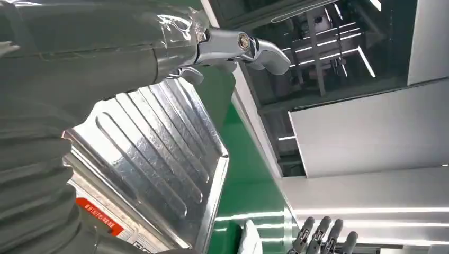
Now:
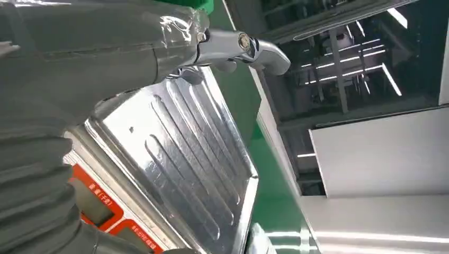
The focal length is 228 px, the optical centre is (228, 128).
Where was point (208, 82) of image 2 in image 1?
hidden
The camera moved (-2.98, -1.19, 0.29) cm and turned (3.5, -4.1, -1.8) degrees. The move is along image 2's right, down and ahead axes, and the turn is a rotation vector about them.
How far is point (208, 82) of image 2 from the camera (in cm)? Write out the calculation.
Match in image 1: hidden, so can't triangulate
Depth by eye ≈ 38.9 cm
